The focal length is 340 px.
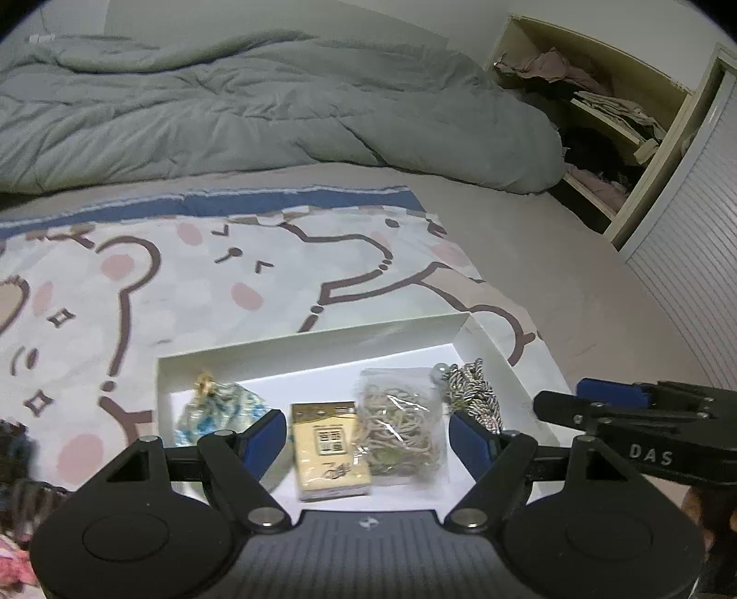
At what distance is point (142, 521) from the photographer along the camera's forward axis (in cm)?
5.0

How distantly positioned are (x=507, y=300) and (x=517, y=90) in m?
1.21

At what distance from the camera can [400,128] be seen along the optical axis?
0.67m

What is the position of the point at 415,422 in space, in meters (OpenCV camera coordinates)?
(0.039, 0.071, 0.277)

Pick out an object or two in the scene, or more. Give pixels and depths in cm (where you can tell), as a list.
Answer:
- rumpled grey duvet (254, 119): 53.5 cm
- blue floral pouch (216, 408): 24.5 cm
- gold card box (329, 449): 24.8 cm
- slatted door (691, 277)
- white shallow box (313, 343): 30.0 cm
- bear-print cloth (207, 277): 36.0 cm

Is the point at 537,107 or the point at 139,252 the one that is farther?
the point at 537,107

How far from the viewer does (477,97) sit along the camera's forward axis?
851 millimetres

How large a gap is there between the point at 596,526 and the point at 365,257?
0.44 metres

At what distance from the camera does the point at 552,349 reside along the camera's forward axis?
477 mm

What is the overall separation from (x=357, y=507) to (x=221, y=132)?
2.069 feet

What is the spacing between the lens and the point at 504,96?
35.27 inches

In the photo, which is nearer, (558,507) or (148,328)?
(558,507)

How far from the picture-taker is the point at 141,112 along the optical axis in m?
0.43

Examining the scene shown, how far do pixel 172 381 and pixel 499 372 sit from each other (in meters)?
0.31

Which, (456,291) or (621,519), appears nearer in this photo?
(621,519)

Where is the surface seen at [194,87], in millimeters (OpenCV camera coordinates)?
(-405, -580, 565)

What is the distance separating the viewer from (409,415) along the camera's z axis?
0.28 meters

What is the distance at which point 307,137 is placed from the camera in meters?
0.59
